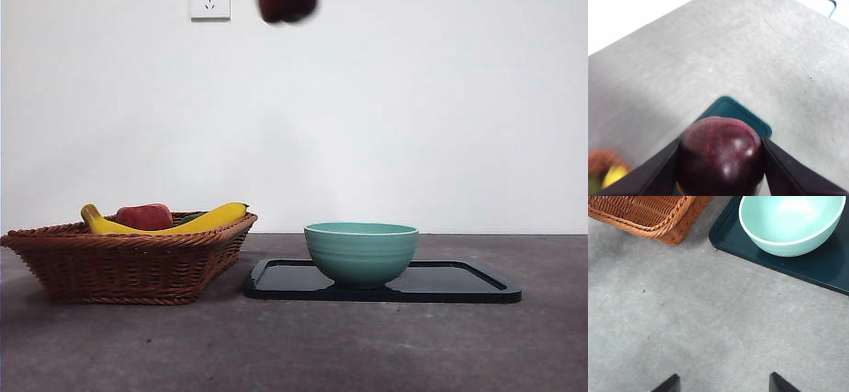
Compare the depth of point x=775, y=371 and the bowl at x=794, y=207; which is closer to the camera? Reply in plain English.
Between point x=775, y=371 and the bowl at x=794, y=207, the lens is nearest to point x=775, y=371.
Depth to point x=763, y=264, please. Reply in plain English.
The camera is separated from point x=763, y=264 by 38.1 cm.
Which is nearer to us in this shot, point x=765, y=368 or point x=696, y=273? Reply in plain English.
Depth-wise, of point x=765, y=368 and point x=696, y=273, the nearer is point x=765, y=368.
